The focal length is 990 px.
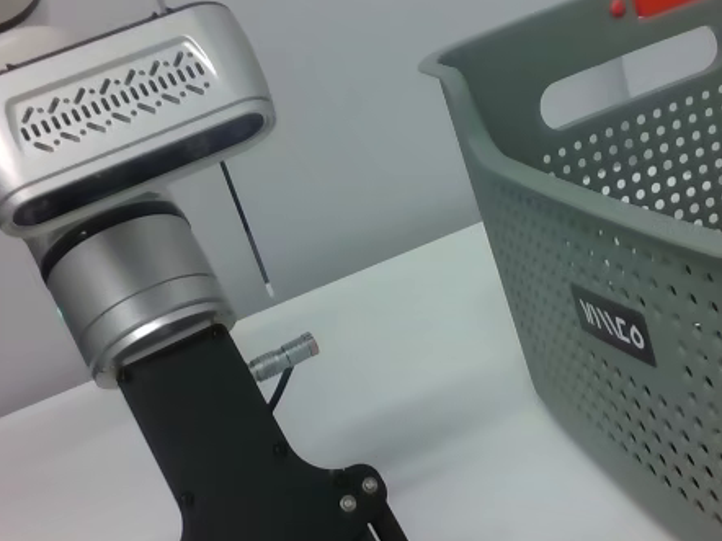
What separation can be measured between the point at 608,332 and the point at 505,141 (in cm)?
17.2

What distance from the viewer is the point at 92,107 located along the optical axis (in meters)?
0.318

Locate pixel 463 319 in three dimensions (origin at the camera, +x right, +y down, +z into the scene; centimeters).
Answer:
(7.0, 3.4, 67.4)

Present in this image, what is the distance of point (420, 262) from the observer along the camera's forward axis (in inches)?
31.36

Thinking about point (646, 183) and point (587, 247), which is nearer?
point (587, 247)

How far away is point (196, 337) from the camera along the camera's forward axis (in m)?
0.364

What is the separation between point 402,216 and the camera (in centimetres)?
87.0

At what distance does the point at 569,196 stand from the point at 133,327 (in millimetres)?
163

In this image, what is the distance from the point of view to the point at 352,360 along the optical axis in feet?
2.197

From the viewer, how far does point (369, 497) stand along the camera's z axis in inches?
14.11

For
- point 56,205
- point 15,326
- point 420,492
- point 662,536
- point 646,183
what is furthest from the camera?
point 15,326

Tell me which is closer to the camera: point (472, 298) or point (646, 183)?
point (646, 183)

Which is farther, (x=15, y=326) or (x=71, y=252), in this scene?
(x=15, y=326)

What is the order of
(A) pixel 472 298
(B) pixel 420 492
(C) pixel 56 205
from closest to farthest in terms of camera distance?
(C) pixel 56 205
(B) pixel 420 492
(A) pixel 472 298

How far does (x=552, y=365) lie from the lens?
1.552ft

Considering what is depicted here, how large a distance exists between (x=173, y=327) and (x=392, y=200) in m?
0.522

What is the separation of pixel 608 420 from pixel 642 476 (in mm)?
27

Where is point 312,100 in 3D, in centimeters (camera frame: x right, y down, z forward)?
(-4.0, -14.1, 82.1)

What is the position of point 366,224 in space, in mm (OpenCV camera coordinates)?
(5, -40, 865)

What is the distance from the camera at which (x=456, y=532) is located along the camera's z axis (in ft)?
1.525

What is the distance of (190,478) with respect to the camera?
13.69 inches

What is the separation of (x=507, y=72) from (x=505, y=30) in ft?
0.071

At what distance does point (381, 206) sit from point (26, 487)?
14.59 inches
